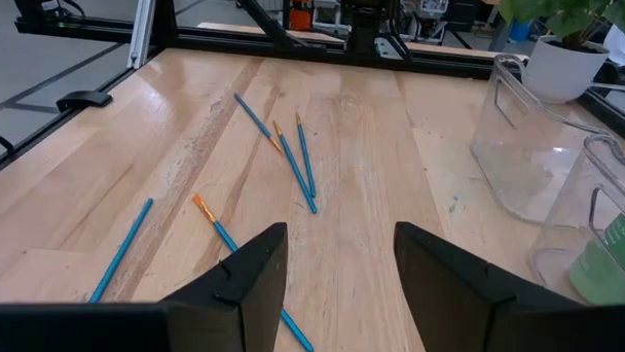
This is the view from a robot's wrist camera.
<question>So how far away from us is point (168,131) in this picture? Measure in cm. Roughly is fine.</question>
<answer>Around 39 centimeters</answer>
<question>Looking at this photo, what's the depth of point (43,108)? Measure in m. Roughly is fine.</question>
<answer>Around 2.09 meters</answer>
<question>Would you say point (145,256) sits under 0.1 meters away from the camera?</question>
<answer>No</answer>
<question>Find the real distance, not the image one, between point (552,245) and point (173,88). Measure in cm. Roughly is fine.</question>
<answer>Around 49 centimeters</answer>
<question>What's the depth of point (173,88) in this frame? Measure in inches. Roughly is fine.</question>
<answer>Around 19 inches</answer>
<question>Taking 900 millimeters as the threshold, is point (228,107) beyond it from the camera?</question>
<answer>No</answer>
